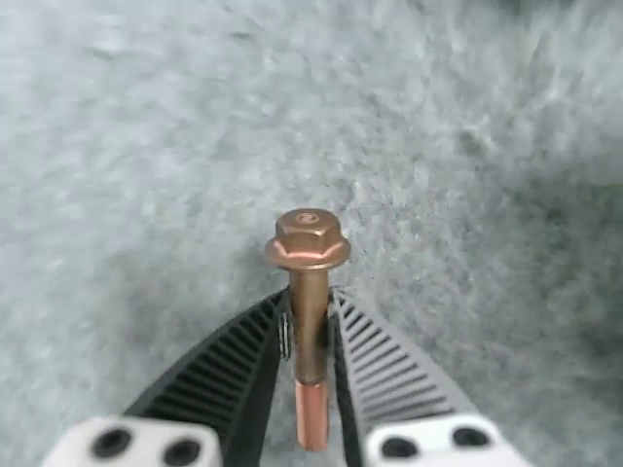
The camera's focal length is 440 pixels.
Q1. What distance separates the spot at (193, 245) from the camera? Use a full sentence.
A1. The spot at (193, 245) has a depth from the camera of 16.6 cm.

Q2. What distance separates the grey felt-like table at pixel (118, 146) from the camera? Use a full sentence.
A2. The grey felt-like table at pixel (118, 146) has a depth from the camera of 17.3 cm.

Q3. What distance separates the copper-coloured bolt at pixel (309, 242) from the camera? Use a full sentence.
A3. The copper-coloured bolt at pixel (309, 242) has a depth from the camera of 10.9 cm.

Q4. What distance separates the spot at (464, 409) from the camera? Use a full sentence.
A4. The spot at (464, 409) has a depth from the camera of 8.3 cm.

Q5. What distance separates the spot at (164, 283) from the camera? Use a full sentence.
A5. The spot at (164, 283) has a depth from the camera of 17.1 cm.

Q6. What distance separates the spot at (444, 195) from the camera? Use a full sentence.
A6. The spot at (444, 195) has a depth from the camera of 13.7 cm.

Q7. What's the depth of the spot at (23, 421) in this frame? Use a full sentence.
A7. The spot at (23, 421) appears at a camera distance of 19.7 cm.

